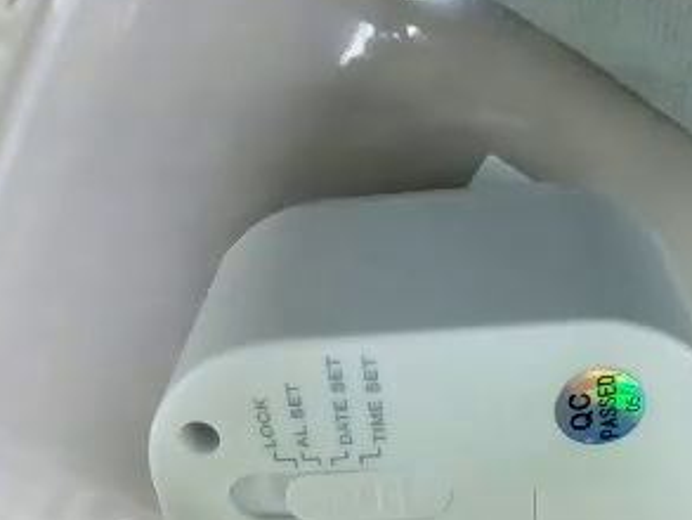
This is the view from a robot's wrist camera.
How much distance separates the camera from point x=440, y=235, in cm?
Depth: 10.9 cm.
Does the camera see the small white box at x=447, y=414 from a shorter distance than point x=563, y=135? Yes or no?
Yes
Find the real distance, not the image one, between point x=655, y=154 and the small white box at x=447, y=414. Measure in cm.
Around 7.6 cm.
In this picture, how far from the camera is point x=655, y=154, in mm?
Looks like 143 mm.
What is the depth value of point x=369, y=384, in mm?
Maybe 91 mm.
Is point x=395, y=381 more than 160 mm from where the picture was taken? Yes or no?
No
